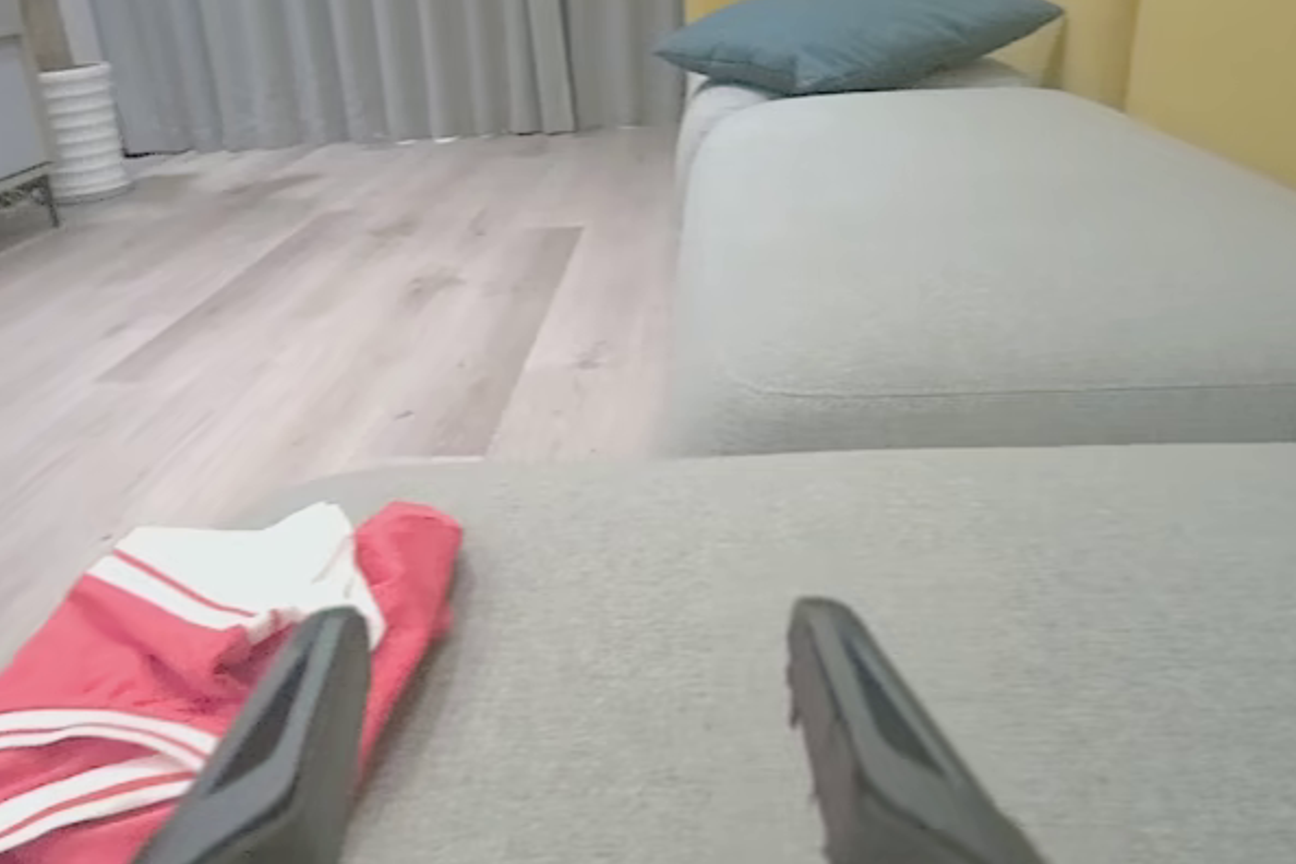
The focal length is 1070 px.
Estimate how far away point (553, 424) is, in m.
1.492
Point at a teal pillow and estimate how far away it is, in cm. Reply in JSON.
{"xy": [867, 31], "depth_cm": 160.8}
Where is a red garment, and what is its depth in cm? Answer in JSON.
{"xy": [14, 817], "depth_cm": 25.5}
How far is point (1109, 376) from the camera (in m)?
0.637
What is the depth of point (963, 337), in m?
0.671
